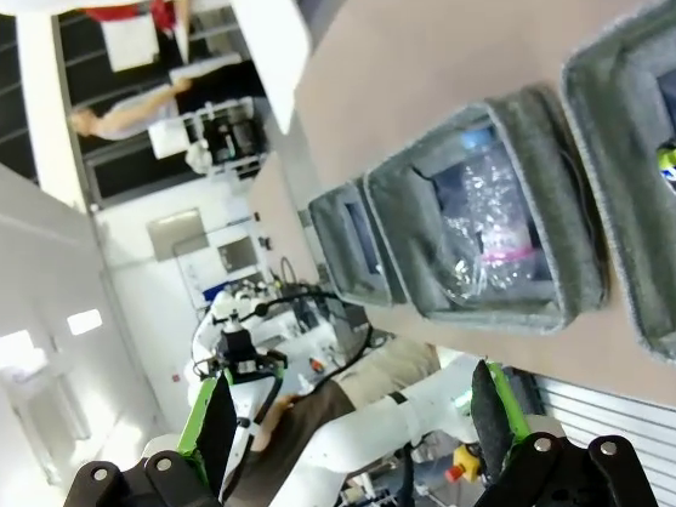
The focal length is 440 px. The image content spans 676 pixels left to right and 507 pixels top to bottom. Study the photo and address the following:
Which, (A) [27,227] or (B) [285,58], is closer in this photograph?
(B) [285,58]

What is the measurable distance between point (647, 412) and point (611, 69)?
1.642 ft

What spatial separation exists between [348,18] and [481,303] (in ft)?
1.597

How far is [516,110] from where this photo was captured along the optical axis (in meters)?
0.345

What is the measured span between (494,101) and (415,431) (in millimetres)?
708

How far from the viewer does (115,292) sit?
558.6 cm

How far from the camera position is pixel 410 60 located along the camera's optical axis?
55.4 centimetres

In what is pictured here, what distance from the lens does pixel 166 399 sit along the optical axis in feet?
17.798

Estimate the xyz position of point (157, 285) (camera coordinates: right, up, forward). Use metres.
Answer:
(-2.485, -0.433, 5.779)

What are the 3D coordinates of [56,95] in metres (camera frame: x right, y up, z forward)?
(-4.053, 2.333, 5.261)

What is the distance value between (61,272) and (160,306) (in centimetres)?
200.6

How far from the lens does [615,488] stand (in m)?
0.073

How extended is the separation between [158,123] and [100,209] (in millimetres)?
3392

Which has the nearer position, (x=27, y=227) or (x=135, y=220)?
(x=27, y=227)

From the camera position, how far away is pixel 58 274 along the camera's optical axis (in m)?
3.703

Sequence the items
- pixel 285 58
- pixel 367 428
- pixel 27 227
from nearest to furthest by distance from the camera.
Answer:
1. pixel 367 428
2. pixel 285 58
3. pixel 27 227

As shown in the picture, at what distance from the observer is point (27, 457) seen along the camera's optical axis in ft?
6.086

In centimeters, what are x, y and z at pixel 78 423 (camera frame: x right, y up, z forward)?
(-194.4, -127.0, 276.9)

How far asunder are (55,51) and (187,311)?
448.7 cm

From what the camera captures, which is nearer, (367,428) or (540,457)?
(540,457)

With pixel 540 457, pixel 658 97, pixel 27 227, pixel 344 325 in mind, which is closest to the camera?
pixel 540 457

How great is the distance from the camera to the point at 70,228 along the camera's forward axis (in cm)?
467.0

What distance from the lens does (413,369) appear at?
63.87 inches
